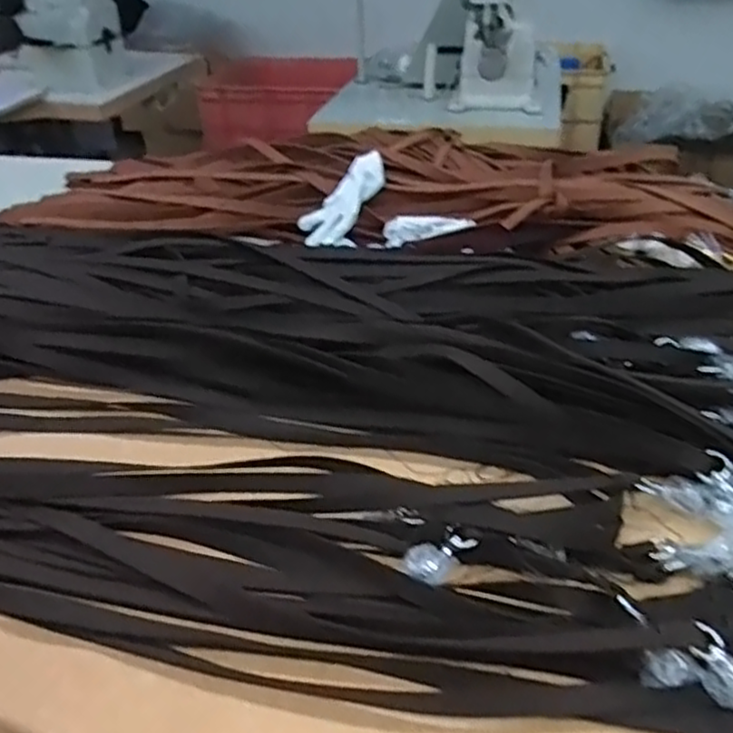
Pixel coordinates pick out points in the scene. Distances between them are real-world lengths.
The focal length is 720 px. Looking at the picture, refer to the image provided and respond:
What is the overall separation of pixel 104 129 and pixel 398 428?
69.70 inches

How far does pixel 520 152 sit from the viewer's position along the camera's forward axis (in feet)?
3.263

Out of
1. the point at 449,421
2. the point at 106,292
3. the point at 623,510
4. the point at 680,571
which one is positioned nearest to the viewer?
the point at 680,571

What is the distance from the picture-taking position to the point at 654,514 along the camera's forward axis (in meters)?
0.523

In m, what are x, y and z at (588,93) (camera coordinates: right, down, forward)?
(0.822, -1.011, 2.660)

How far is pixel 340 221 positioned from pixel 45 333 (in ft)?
1.234

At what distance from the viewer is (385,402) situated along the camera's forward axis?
2.025 feet

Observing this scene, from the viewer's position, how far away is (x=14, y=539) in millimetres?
516

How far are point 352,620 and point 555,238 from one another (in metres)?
0.536

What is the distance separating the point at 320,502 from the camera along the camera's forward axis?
522mm

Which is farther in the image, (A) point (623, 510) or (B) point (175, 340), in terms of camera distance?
(B) point (175, 340)

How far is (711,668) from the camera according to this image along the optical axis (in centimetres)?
38.8

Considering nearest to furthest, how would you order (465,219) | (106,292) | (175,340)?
(175,340) → (106,292) → (465,219)

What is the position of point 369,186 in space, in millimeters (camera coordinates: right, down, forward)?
(4, -228, 911)

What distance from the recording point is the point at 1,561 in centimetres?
50.2

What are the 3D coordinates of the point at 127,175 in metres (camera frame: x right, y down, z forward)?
(-0.345, -0.276, 1.036)

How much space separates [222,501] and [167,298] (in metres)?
0.260

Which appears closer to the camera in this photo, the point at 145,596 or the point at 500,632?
the point at 500,632

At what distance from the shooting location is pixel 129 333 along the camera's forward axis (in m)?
0.684

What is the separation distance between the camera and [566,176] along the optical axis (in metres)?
0.854

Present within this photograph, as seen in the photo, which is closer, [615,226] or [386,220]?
[615,226]

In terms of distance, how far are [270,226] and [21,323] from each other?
338mm

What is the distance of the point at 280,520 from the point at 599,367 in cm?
28.6
